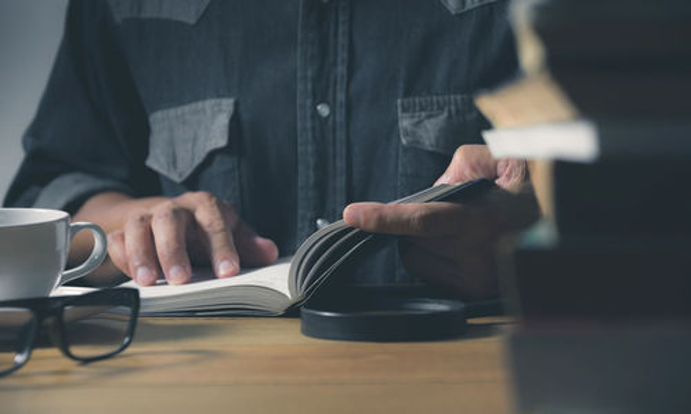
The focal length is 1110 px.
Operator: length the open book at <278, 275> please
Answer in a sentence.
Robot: That's around 25.2 cm.
